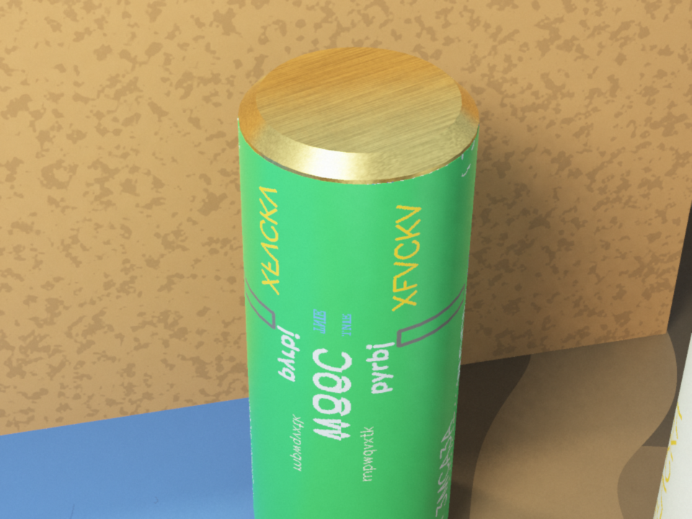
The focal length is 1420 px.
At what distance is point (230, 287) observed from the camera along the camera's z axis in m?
0.40

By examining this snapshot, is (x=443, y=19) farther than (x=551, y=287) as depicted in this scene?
No

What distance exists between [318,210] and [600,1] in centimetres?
12.1

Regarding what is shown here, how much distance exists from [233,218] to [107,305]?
1.73 inches

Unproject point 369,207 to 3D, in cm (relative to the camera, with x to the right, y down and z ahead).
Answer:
(0.5, -1.1, 29.6)

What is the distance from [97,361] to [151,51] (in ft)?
0.33

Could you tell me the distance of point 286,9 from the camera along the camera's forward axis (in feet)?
1.16

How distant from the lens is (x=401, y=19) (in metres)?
0.36

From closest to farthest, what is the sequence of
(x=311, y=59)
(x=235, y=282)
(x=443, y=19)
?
(x=311, y=59)
(x=443, y=19)
(x=235, y=282)

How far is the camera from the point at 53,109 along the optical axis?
35.6 centimetres

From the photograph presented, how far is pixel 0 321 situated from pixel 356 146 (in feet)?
0.47

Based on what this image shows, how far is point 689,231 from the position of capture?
501mm

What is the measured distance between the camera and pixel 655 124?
0.40 metres

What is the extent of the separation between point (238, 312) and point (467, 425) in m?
0.08

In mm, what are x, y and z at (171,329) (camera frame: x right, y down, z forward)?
(-50, 20, 407)

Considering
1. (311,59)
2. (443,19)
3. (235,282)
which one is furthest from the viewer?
(235,282)

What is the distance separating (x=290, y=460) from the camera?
1.139ft

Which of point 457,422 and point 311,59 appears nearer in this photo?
point 311,59

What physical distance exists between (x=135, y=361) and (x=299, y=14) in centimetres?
11.7

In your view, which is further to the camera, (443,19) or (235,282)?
(235,282)

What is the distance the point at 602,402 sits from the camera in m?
0.43

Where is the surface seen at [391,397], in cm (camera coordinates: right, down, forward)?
(1.1, 3.2, 33.0)

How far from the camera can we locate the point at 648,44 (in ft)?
1.27
